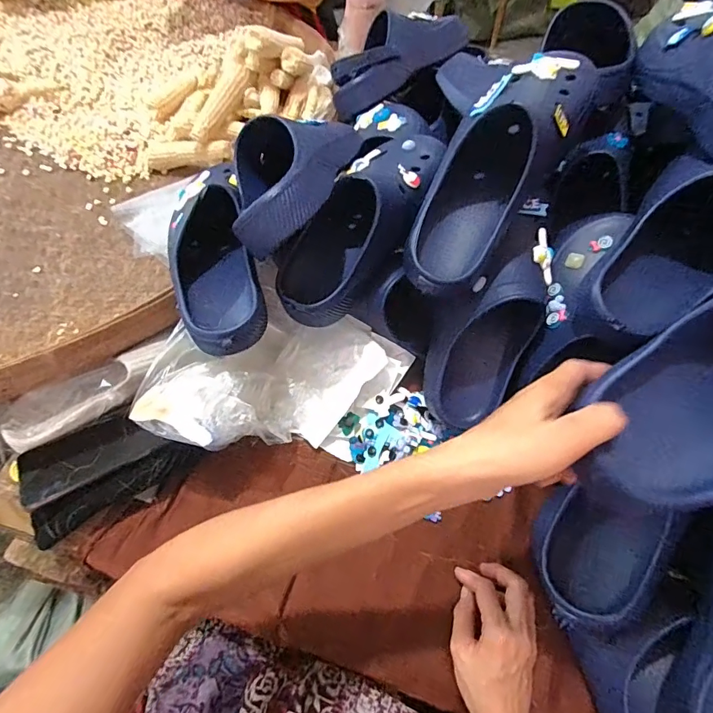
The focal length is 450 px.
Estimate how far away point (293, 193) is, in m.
0.419
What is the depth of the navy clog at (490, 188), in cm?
45.6
